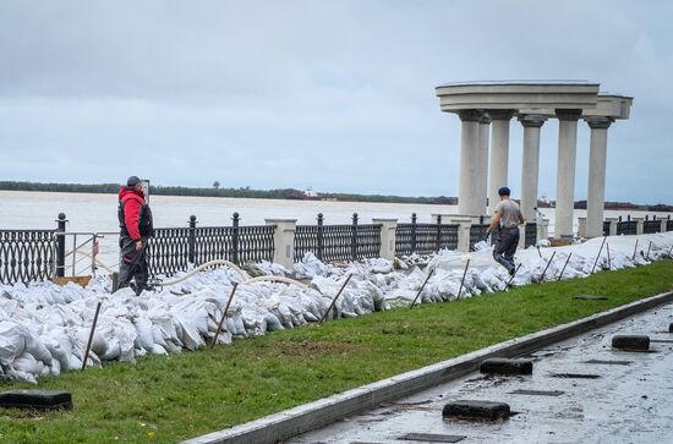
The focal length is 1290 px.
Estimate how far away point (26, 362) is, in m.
11.94
